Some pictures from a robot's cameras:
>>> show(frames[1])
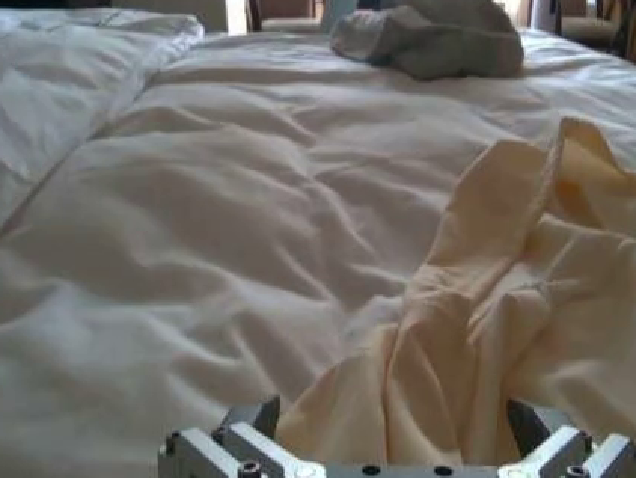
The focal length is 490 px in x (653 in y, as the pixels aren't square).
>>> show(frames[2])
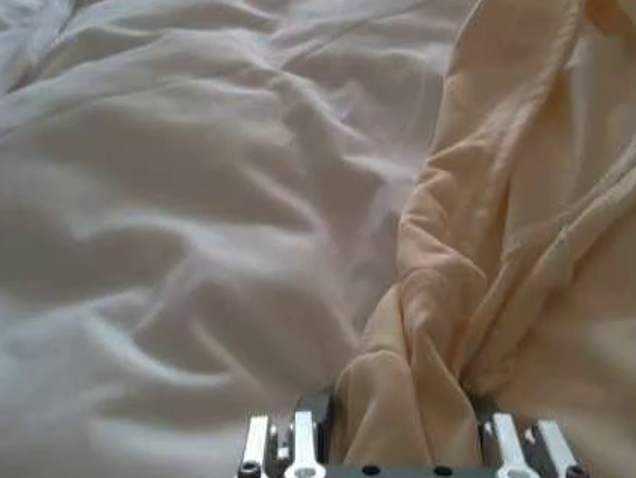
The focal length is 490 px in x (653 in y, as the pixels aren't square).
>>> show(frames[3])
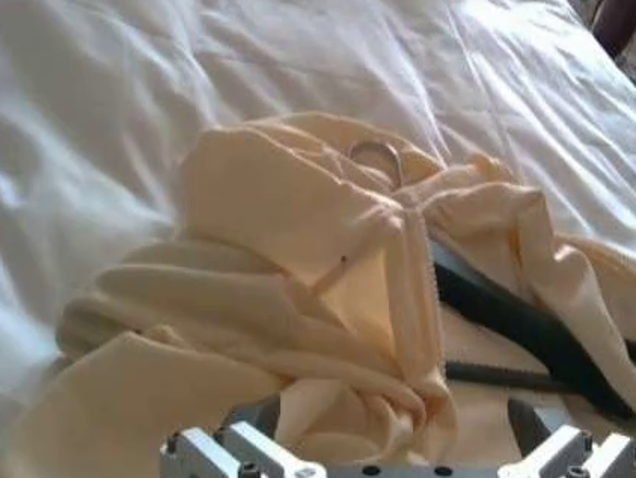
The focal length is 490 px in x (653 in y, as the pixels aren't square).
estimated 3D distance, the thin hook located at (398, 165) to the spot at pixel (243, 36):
22.0 centimeters
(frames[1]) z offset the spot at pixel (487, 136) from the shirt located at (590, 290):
27.1 centimeters
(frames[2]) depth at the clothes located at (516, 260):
20.3 centimeters
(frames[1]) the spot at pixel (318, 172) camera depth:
53.6 centimeters
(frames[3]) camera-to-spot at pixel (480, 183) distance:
48.4 centimeters
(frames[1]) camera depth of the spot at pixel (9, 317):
35.6 centimeters
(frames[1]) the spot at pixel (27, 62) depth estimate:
70.3 centimeters
